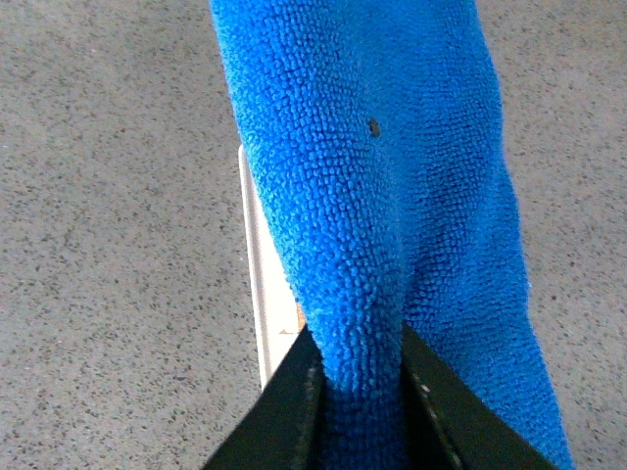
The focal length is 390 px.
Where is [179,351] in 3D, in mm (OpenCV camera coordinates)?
(-81, 67, 237)

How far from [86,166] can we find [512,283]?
26.7 centimetres

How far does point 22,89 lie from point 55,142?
0.052 meters

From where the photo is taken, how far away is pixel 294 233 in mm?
81

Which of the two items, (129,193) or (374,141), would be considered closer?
(374,141)

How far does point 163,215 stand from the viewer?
0.255 meters

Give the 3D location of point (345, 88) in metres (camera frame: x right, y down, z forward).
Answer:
(0.008, -0.036, 0.092)

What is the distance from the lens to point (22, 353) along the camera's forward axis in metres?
0.240

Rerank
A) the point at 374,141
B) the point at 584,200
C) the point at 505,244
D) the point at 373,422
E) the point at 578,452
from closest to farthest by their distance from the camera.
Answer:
the point at 373,422 < the point at 374,141 < the point at 505,244 < the point at 578,452 < the point at 584,200

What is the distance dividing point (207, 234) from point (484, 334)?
183 millimetres

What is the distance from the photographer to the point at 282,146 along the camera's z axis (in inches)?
3.36

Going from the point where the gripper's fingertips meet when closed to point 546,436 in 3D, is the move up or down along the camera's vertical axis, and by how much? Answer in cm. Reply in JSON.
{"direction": "down", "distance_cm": 3.6}

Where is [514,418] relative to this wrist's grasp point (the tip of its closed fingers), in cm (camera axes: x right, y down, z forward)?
(4.9, 3.0, 1.0)

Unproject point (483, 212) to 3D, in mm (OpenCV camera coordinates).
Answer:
(57, -9, 130)

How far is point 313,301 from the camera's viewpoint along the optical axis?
0.253ft

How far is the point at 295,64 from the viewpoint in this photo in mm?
89

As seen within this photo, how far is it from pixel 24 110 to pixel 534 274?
36.4cm

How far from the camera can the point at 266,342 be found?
233 millimetres

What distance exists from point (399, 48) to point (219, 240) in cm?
16.0

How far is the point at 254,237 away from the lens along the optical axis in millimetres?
248

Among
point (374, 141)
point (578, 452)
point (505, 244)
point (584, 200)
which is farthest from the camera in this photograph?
point (584, 200)

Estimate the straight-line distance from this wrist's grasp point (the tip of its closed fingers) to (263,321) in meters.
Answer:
0.143

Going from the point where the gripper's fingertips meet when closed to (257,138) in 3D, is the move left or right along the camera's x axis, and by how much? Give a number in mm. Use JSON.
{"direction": "left", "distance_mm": 22}

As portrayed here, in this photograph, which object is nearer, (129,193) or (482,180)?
(482,180)

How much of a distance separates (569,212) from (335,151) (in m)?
0.230

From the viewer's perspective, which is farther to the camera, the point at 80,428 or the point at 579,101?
the point at 579,101

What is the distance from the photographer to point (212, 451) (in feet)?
0.737
